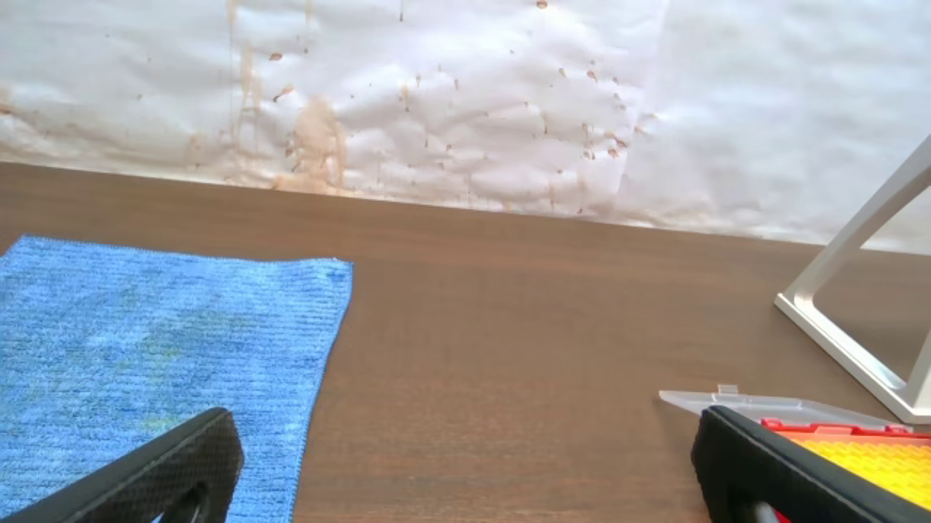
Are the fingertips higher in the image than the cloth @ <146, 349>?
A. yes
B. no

B. no

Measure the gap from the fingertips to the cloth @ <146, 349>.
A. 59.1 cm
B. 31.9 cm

B. 31.9 cm

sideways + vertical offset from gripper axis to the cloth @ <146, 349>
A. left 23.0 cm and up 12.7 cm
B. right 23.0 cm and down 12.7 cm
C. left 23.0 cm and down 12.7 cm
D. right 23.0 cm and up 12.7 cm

C. left 23.0 cm and down 12.7 cm

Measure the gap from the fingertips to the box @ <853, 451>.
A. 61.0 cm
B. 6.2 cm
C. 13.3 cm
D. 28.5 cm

D. 28.5 cm

